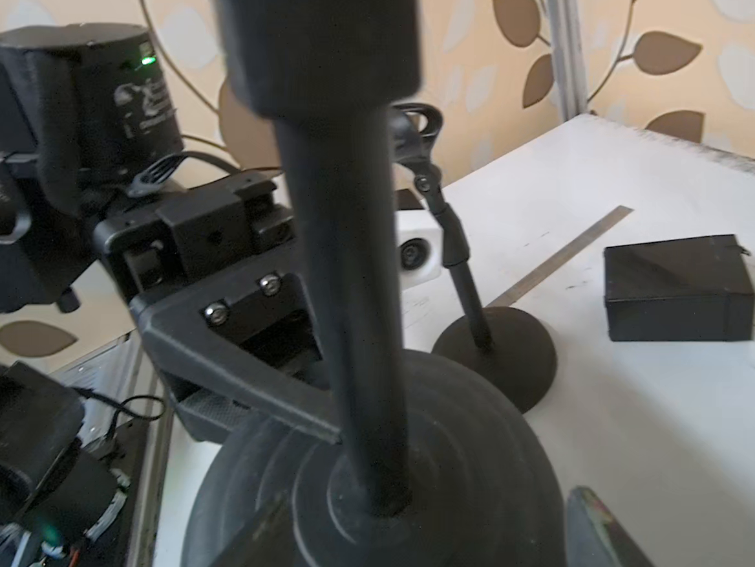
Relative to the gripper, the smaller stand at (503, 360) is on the right.
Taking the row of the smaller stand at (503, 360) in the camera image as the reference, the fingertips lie below it.
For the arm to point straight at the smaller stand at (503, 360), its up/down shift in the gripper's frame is 0.145 m down.
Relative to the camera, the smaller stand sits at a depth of 0.376 m.
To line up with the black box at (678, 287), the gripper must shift right.
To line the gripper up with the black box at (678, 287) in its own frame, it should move 0.194 m right and 0.073 m down.
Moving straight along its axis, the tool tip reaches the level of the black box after 0.232 m.
